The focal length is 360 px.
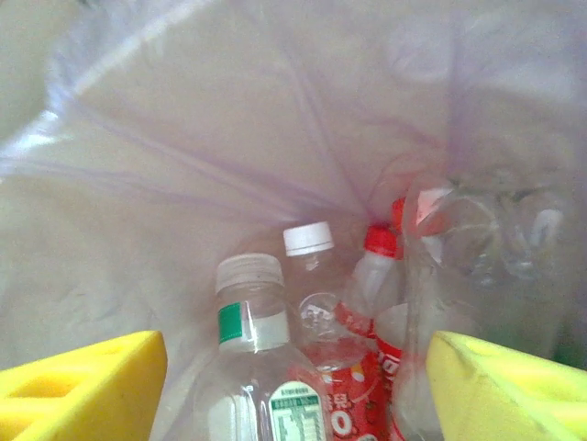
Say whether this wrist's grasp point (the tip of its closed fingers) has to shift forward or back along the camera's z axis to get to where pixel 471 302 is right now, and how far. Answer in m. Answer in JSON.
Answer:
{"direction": "forward", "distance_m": 0.048}

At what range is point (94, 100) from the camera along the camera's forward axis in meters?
0.12

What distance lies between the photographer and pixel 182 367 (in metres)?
0.22

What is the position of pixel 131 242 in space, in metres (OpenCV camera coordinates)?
(-0.077, 0.010, 0.174)

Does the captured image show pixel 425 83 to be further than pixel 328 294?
No

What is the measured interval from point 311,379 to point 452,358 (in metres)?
0.12

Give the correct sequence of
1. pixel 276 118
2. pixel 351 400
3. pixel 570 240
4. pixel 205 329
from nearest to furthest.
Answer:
pixel 570 240 → pixel 276 118 → pixel 351 400 → pixel 205 329

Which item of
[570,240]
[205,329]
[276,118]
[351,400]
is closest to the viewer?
[570,240]

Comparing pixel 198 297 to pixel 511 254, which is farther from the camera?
pixel 198 297

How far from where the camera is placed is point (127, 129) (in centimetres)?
12.9

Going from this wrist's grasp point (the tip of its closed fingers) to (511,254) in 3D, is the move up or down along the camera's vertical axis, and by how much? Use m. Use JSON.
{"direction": "up", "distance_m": 0.022}

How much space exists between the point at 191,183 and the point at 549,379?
0.469ft

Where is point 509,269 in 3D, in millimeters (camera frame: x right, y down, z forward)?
(80, 18, 131)

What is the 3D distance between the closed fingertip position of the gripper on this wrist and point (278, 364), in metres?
0.09

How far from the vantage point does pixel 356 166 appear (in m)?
0.18

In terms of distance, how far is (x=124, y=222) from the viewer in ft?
0.54

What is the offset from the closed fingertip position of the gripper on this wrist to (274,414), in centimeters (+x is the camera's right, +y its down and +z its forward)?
(-0.9, 5.3, 6.6)

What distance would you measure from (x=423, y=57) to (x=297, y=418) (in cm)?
15.6

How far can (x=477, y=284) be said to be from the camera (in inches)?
5.50

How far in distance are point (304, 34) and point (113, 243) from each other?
0.12 metres

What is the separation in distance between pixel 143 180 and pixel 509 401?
0.467ft

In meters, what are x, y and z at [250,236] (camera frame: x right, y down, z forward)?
(-0.025, 0.010, 0.224)

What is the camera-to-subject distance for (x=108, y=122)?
0.410 feet

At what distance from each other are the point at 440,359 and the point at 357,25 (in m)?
0.09

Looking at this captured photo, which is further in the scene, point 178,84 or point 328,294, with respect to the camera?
point 328,294

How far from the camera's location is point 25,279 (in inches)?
5.62

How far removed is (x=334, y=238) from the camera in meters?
0.23
